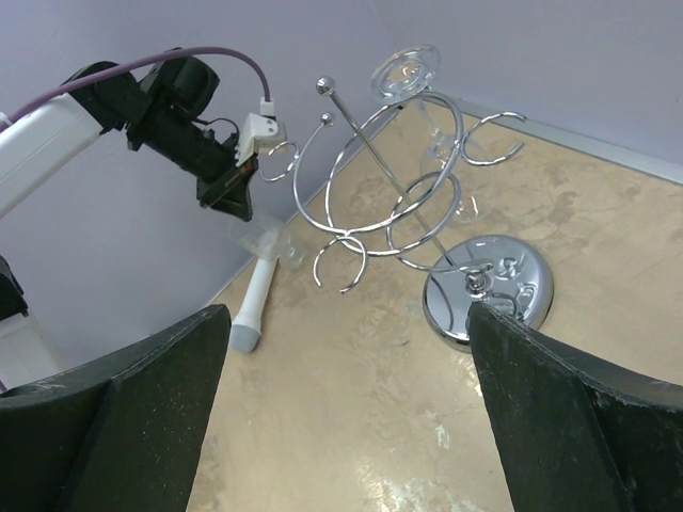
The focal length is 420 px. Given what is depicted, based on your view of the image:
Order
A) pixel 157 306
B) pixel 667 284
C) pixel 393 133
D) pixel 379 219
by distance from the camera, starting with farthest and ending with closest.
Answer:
1. pixel 157 306
2. pixel 393 133
3. pixel 379 219
4. pixel 667 284

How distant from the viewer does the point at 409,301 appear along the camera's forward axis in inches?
21.36

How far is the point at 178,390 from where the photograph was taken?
111mm

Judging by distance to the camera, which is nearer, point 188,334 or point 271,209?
point 188,334

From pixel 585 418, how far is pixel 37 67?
2.408 ft

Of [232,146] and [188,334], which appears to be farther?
[232,146]

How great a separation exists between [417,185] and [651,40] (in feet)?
1.031

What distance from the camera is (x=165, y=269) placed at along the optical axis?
0.787 metres

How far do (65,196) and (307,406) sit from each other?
1.639 ft

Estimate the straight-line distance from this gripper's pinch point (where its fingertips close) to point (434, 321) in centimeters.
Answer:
35.3

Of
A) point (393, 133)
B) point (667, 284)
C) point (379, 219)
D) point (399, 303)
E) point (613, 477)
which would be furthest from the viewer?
point (393, 133)

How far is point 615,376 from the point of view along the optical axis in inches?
3.17

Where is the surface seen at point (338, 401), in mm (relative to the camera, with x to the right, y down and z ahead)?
(-14, 173, 520)

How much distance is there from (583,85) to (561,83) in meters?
0.031

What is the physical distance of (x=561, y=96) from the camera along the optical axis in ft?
1.731

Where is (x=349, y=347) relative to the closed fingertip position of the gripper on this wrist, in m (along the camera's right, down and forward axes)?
(0.001, 0.094, 0.408)

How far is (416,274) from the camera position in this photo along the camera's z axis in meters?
0.559

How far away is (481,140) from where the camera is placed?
62.5 centimetres

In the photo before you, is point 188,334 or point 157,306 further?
point 157,306

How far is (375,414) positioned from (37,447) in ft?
1.485

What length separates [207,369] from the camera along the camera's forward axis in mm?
132

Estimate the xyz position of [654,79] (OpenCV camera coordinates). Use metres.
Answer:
(0.300, -0.180, 0.409)

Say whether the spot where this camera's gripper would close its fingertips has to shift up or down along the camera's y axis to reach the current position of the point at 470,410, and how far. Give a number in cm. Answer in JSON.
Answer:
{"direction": "down", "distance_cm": 13.3}

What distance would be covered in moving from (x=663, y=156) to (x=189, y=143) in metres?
0.549

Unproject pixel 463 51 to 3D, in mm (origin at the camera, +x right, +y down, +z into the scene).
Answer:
(170, -316, 624)

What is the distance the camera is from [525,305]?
1.435 ft

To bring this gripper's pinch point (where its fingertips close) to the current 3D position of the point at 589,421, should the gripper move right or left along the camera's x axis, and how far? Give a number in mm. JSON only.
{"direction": "right", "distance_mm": 42}
